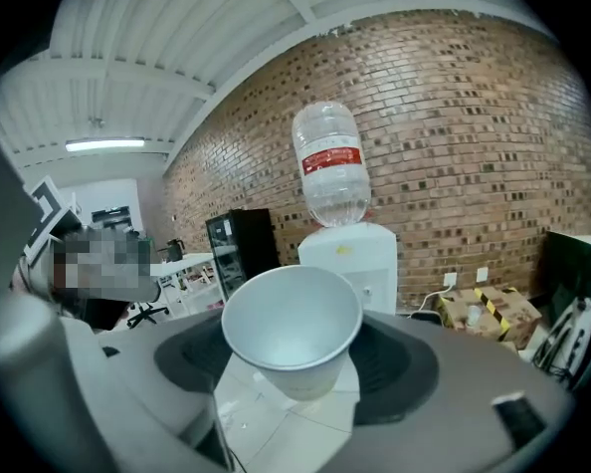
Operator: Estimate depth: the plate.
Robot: not in frame
